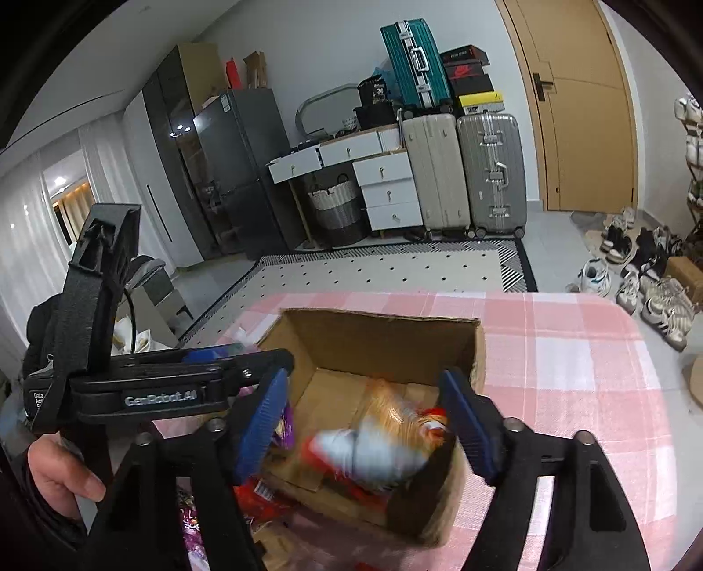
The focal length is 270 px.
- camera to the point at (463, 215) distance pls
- It's roughly 160.7 cm from the lens.
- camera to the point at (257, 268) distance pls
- It's roughly 231.3 cm from the lens.
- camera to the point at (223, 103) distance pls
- It's roughly 152.9 cm from the lens.
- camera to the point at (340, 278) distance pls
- It's roughly 171.5 cm from the lens.
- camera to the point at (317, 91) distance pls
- It's roughly 174.6 cm from the lens.
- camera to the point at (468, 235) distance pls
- It's roughly 167.4 cm from the lens.
